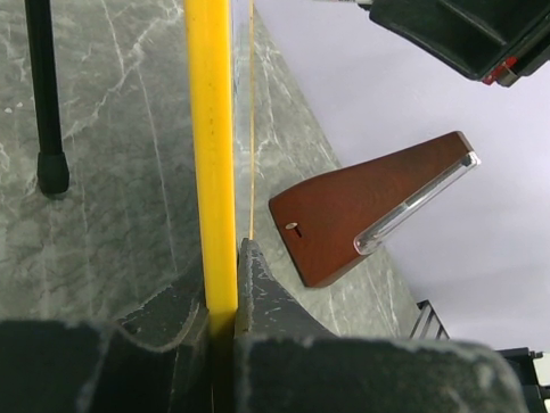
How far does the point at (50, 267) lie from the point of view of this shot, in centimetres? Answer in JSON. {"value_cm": 25.5}
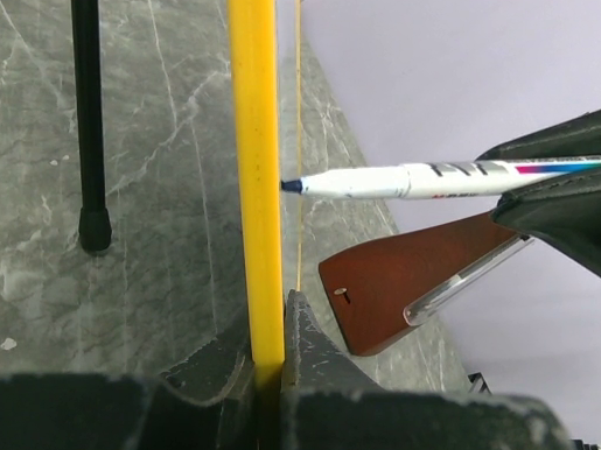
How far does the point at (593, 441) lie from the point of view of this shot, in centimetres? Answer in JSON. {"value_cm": 63.8}
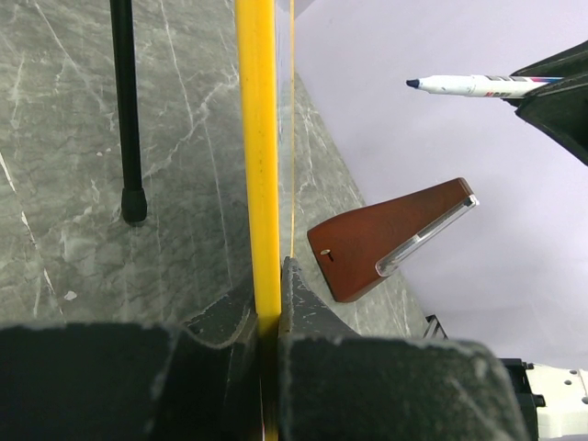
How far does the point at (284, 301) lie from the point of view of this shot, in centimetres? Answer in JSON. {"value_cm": 9.6}
